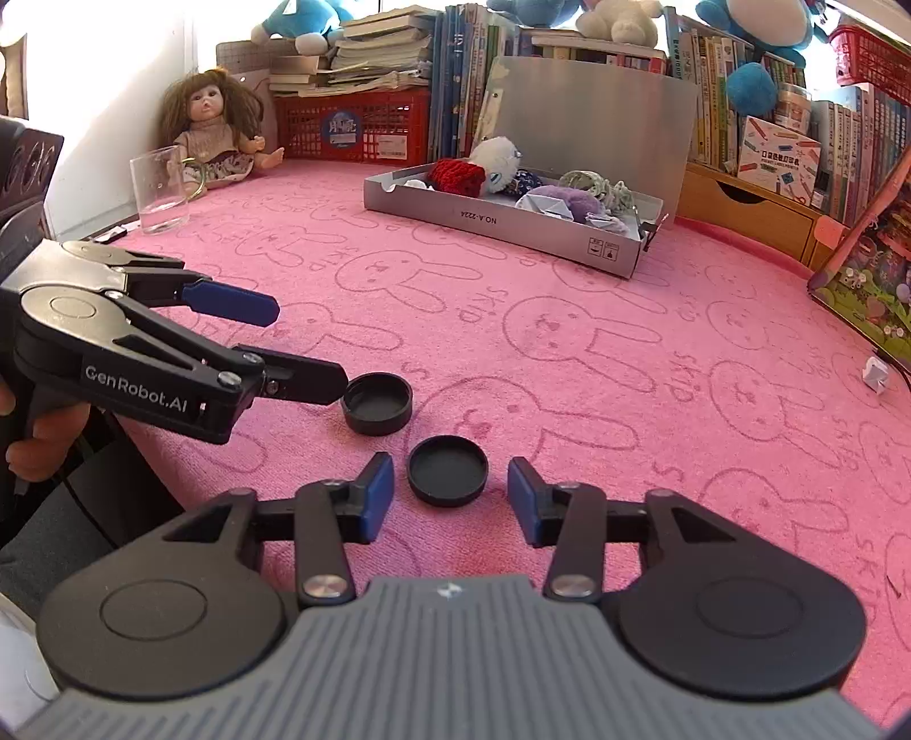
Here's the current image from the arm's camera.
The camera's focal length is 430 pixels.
In reality, the shallower cap seen at (447, 469) is 3.2 cm wide.
Relative to the camera, the open grey box sits at a depth of 36.2 cm.
The distance from the camera to the shallower cap seen at (447, 469) is 16.7 cm.
Measured in 3D, the distance from the deeper cap seen at (378, 401) to the doll seen at (213, 131) is 65.4 cm.
